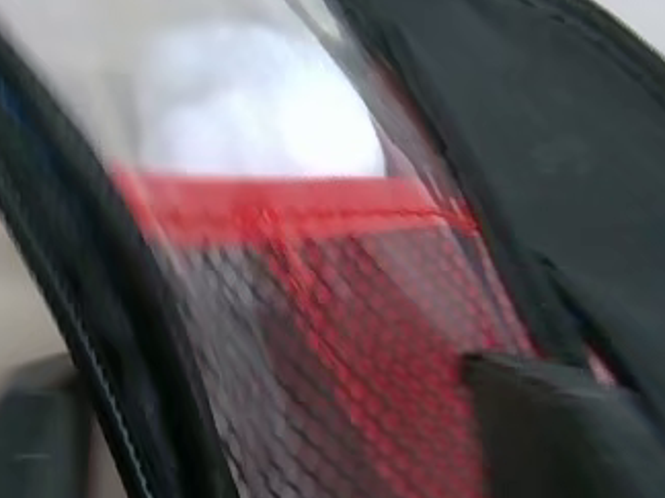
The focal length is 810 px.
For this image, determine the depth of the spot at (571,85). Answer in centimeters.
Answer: 32.5 cm
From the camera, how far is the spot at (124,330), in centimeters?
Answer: 8.2 cm
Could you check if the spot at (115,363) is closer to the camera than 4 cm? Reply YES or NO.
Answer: NO
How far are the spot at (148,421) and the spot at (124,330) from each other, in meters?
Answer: 0.010 m
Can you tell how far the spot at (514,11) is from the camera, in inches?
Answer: 13.2 in
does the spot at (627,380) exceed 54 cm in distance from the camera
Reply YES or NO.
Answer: NO
